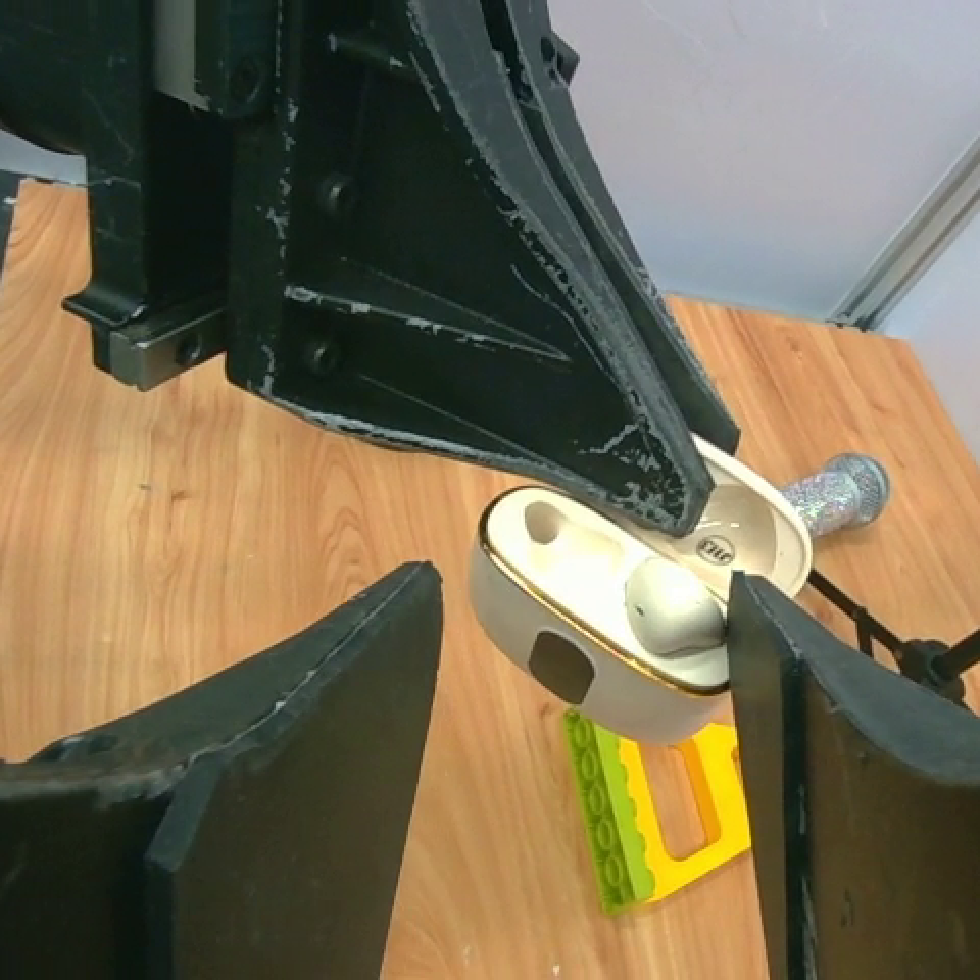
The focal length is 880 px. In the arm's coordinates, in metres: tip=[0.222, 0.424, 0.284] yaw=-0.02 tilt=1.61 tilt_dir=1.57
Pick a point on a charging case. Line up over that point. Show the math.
Charging case: pixel (556, 556)
Going straight down, the gripper lands at: (581, 590)
Offset right in the image ≈ -0.005 m
Offset up in the image ≈ 0.005 m
Image right, in the arm's axes = (cos(yaw), sin(yaw)) = (cos(-0.02), sin(-0.02)) = (1.000, -0.020)
Image up, in the arm's axes = (-sin(yaw), cos(yaw)) = (0.020, 1.000)
Move = offset right * image right + offset up * image up = -0.005 * (1.000, -0.020) + 0.005 * (0.020, 1.000) = (-0.005, 0.005) m
Target = tip + move = (0.222, 0.424) + (-0.005, 0.005) = (0.217, 0.429) m
Length of the move = sqrt((-0.005)^2 + 0.005^2) = 0.007 m
Lined up before the move (within 0.02 m)? 0.007 < 0.02, so yes
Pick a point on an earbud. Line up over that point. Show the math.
Earbud: pixel (676, 613)
Going straight down, the gripper lands at: (581, 590)
Offset right in the image ≈ 0.012 m
Offset up in the image ≈ -0.007 m
Image right, in the arm's axes = (cos(yaw), sin(yaw)) = (cos(-0.02), sin(-0.02)) = (1.000, -0.020)
Image up, in the arm's axes = (-sin(yaw), cos(yaw)) = (0.020, 1.000)
Move = offset right * image right + offset up * image up = 0.012 * (1.000, -0.020) + (-0.007) * (0.020, 1.000) = (0.012, -0.007) m
Target = tip + move = (0.222, 0.424) + (0.012, -0.007) = (0.234, 0.417) m
Length of the move = sqrt(0.012^2 + (-0.007)^2) = 0.014 m
Lined up before the move (within 0.02 m)? 0.014 < 0.02, so yes
